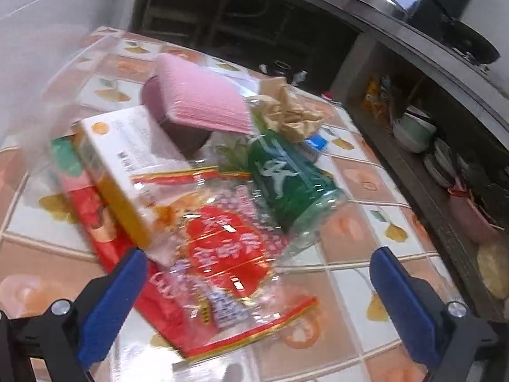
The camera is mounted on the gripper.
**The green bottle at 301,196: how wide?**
I'd put it at 5.8cm.

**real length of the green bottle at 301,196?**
Around 9.8cm, longest side.

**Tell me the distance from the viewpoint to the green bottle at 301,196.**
Approximately 23.5cm.

